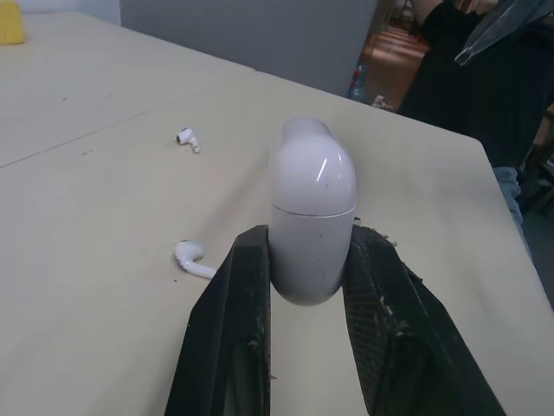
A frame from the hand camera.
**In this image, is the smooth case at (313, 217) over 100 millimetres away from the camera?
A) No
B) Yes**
A

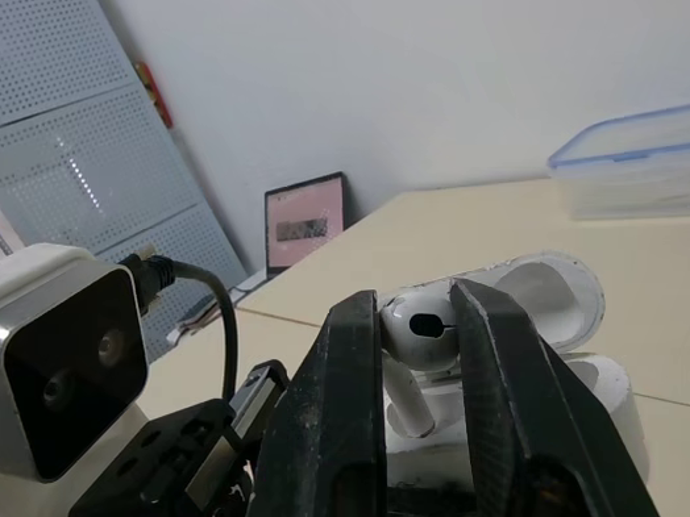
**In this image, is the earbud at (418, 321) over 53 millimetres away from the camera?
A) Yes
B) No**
A

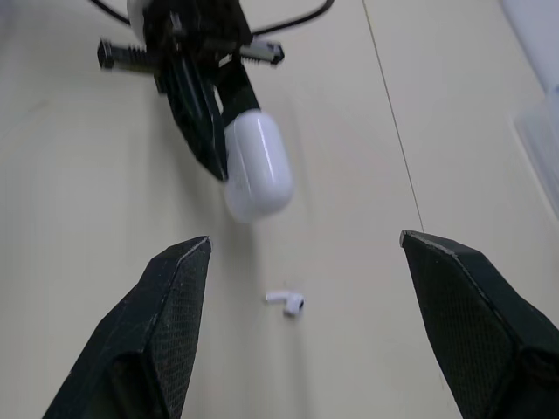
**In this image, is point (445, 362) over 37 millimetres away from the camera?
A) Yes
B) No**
A

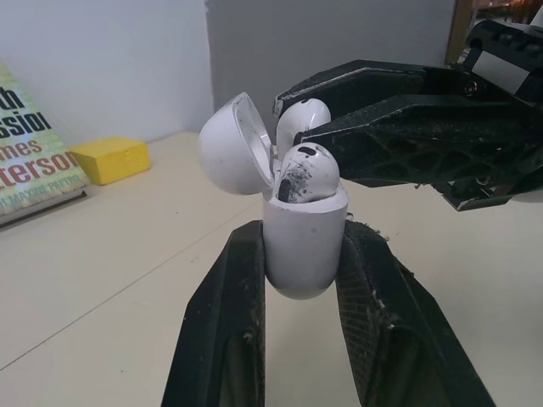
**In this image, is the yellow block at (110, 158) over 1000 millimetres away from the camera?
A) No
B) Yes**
A

